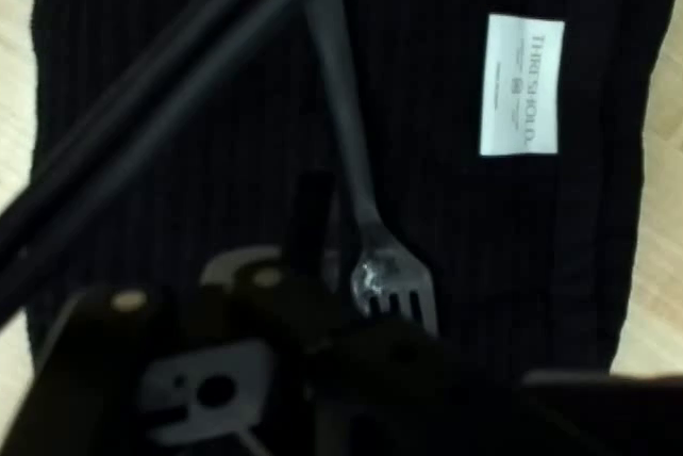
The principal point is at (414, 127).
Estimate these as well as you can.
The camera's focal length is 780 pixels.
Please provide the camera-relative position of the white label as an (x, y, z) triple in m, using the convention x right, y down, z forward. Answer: 0.032, -0.024, 0.222
